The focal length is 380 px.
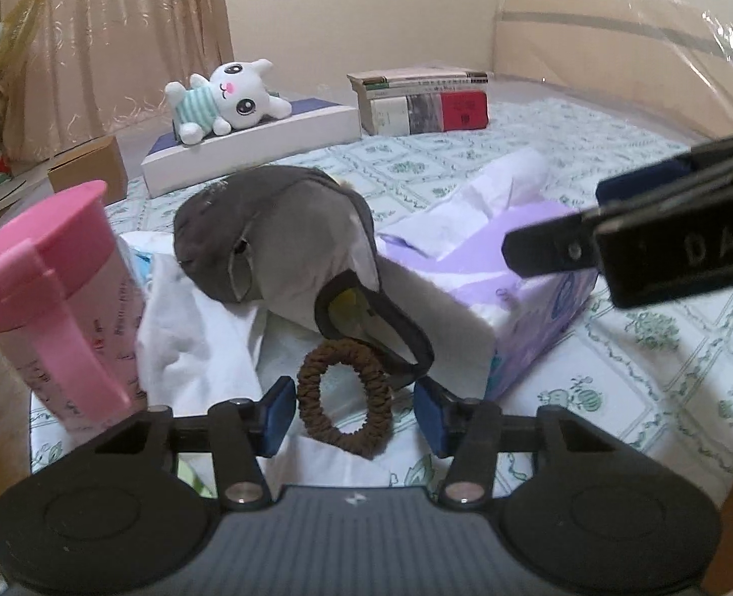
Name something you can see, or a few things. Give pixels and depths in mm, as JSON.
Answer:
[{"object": "brown hair scrunchie", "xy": [344, 395], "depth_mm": 187}, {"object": "grey sleep mask", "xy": [285, 256], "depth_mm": 193}, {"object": "pink lidded cup", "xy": [58, 302], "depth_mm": 103}, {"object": "white cloth", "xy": [199, 337], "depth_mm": 180}]

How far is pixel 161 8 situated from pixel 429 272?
2.20 metres

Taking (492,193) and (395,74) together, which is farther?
(395,74)

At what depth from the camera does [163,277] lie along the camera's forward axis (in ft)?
0.61

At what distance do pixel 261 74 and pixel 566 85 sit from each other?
133.2 centimetres

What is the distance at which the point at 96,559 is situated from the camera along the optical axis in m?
0.04

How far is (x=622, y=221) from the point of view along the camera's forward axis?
71 mm

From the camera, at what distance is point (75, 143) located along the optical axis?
4.925ft

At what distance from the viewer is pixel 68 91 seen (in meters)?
1.32

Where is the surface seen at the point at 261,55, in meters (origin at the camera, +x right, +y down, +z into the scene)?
(-0.385, -0.901, 1.154)

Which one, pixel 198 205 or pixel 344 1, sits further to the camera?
pixel 344 1

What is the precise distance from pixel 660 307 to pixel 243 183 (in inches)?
11.72

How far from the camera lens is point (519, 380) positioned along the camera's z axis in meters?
0.19

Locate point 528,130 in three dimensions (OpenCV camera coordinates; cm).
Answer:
(30.0, -30.5, 59.7)

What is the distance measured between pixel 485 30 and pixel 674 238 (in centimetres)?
192.8

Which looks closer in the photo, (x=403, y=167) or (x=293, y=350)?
(x=293, y=350)

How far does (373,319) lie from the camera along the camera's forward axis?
185 mm

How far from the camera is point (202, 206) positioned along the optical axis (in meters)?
0.20
